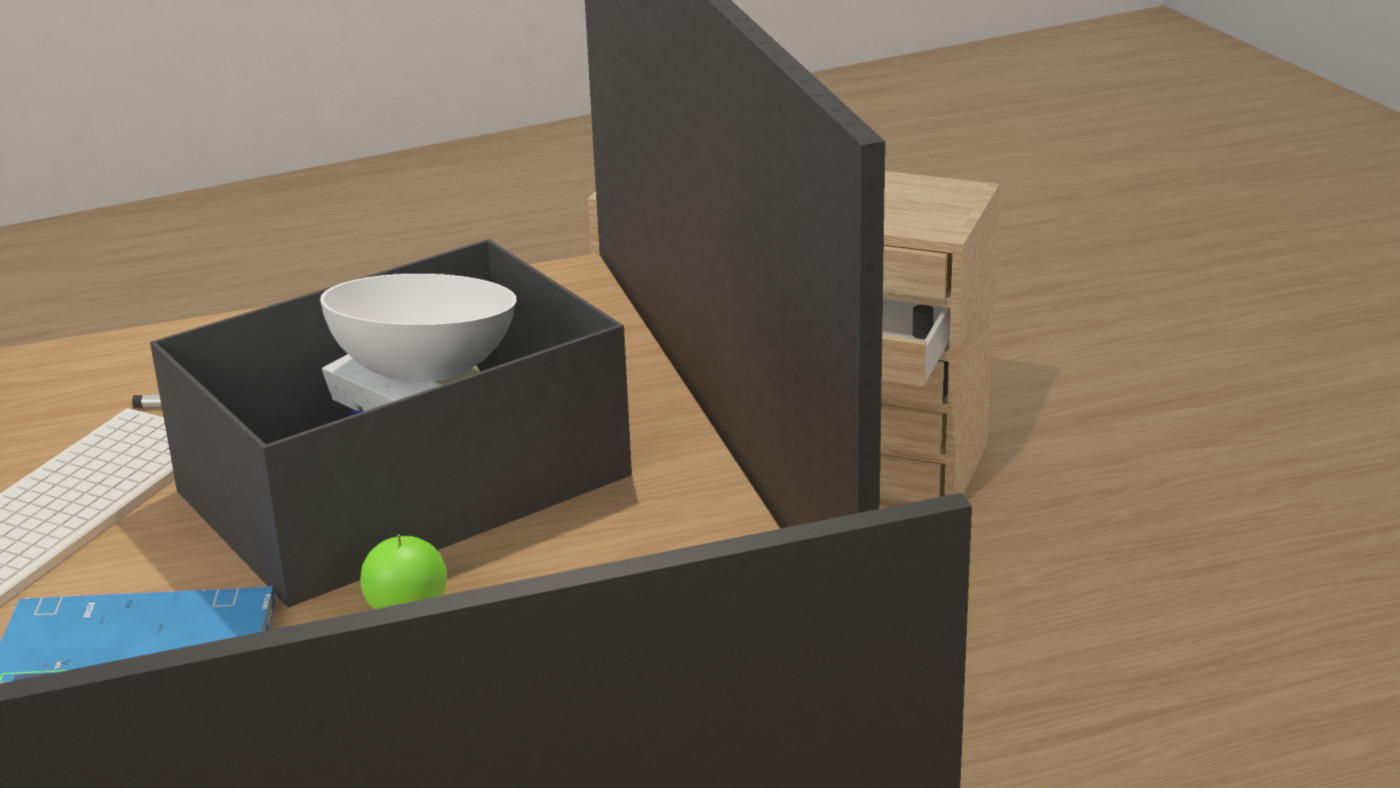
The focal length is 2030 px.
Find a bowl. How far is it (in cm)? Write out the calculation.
Pixel: (418, 305)
Endpoints: (329, 328), (507, 328)
Apparent size = 507 − 329 = 178 px
True size ≈ 16.8 cm
Depth = focal length × true size ÷ apparent size = 2030 × 16.8 ÷ 178 = 191.6 cm
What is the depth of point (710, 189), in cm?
200.2
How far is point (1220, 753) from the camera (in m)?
2.957
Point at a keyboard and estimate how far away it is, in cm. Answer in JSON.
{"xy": [79, 496], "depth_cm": 201.5}
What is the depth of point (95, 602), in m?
1.848
